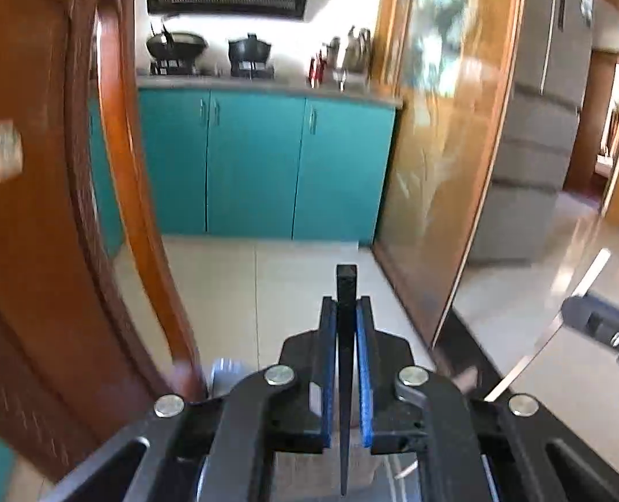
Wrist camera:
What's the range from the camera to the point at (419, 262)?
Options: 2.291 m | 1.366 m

1.366 m

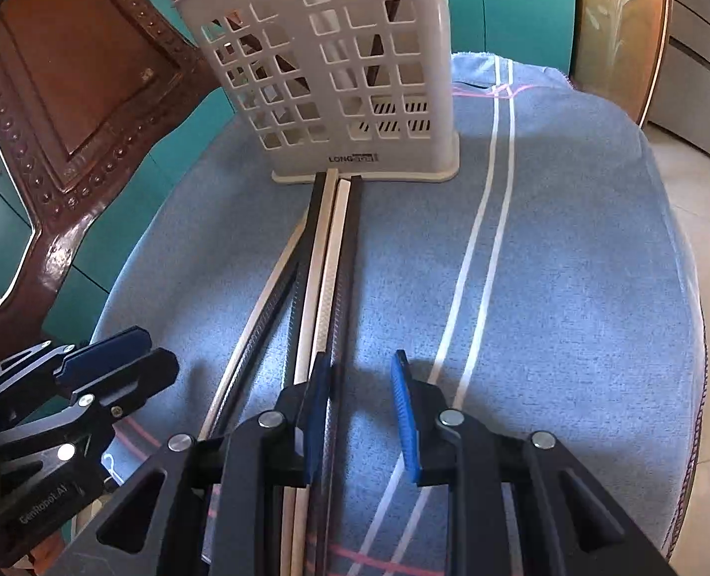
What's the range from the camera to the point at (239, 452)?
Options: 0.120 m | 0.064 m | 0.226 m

0.064 m

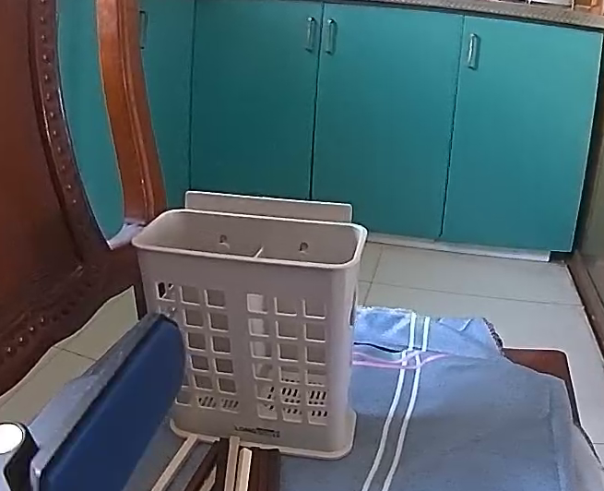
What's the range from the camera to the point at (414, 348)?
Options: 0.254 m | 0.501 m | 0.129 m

0.501 m

